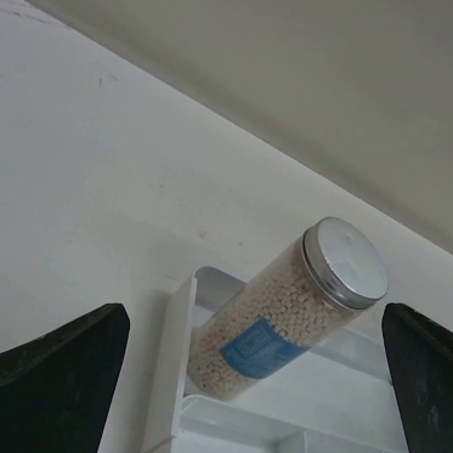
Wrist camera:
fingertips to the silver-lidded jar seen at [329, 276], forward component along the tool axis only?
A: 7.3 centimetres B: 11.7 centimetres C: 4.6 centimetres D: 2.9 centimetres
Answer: A
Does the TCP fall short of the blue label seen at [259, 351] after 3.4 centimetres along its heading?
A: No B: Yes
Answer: B
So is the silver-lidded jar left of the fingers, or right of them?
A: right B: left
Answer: A
